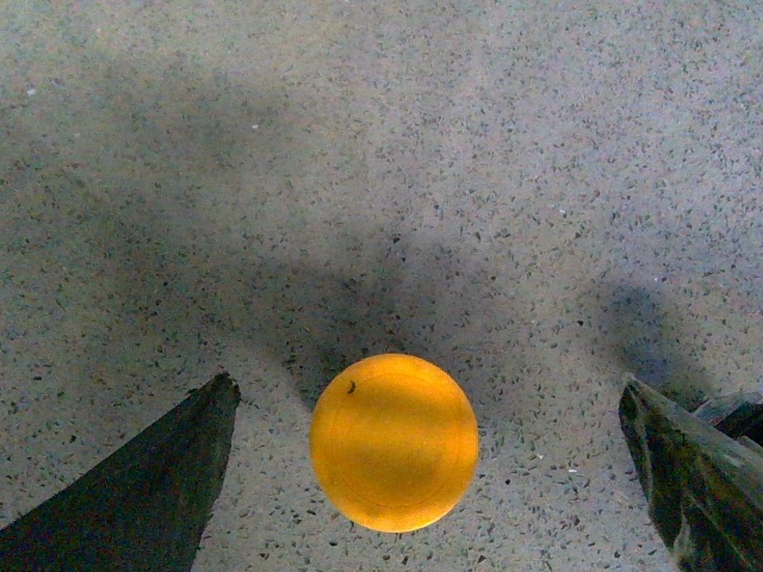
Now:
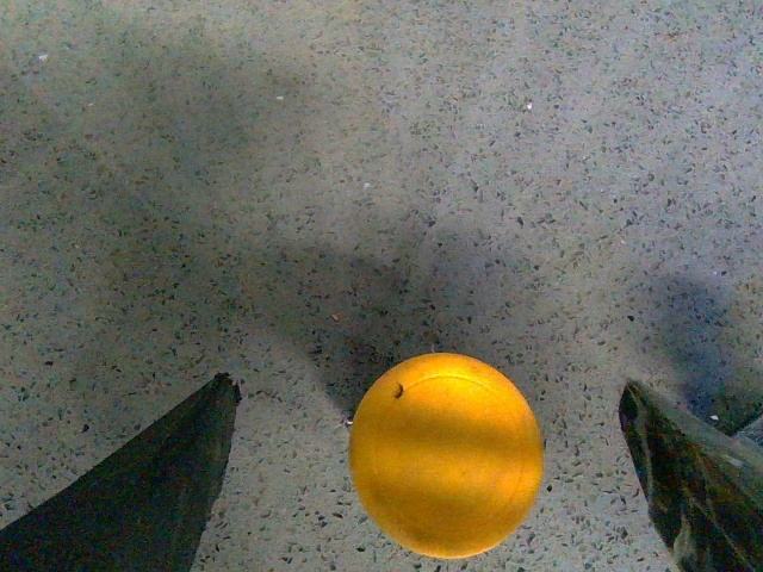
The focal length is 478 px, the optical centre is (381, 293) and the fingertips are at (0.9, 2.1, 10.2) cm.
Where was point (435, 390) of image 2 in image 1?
[383, 386]
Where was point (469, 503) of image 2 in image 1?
[413, 481]
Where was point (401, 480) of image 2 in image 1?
[354, 465]
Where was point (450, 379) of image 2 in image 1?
[396, 376]
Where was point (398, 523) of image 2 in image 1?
[352, 502]
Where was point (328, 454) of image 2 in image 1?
[302, 456]
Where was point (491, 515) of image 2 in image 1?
[434, 491]
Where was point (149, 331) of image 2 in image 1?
[133, 346]
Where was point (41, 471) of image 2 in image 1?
[29, 480]
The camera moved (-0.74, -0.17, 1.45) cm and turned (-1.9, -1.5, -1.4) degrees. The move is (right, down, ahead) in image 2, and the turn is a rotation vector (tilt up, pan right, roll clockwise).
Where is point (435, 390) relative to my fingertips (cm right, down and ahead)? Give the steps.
Match in image 1: (383, 386)
Lens distortion: small
With the camera's turn undone = (383, 386) rotated by (1.9, 1.5, 1.4) degrees = (393, 370)
Shift in x = 393 − 435 = -42 px
Pixels from centre = 393 − 381 = 12 px
Depth = (focal length × move right − pixels from centre × move ahead) / shift = (478 × (-0.74) − 12 × 1.45) / (-42) = (-353.72 − 17.4) / (-42) = -371.12 / (-42) = 8.8 cm
Right of the camera = (x − centre x) × depth / focal length = (435 − 381) × 8.8 / 478 = 1.0 cm
Down from the camera = (y − centre y) × depth / focal length = (390 − 293) × 8.8 / 478 = 1.8 cm
Offset = (right, down, depth) − fingertips = (1.0, 1.8, 8.8) − (0.9, 2.1, 10.2) = (0.1, -0.3, -1.4) cm
Between the fingers? yes
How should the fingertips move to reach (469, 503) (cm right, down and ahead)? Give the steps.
Match in image 1: (413, 481)
Lens distortion: small
With the camera's turn undone = (413, 481) rotated by (1.9, 1.5, 1.4) degrees = (421, 464)
Shift in x = 421 − 469 = -48 px
Pixels from centre = 421 − 381 = 40 px
Depth = (focal length × move right − pixels from centre × move ahead) / shift = (478 × (-0.74) − 40 × 1.45) / (-48) = (-353.72 − 58) / (-48) = -411.72 / (-48) = 8.6 cm
Right of the camera = (x − centre x) × depth / focal length = (469 − 381) × 8.6 / 478 = 1.6 cm
Down from the camera = (y − centre y) × depth / focal length = (503 − 293) × 8.6 / 478 = 3.8 cm
Offset = (right, down, depth) − fingertips = (1.6, 3.8, 8.6) − (0.9, 2.1, 10.2) = (0.7, 1.7, -1.6) cm
Between the fingers? yes
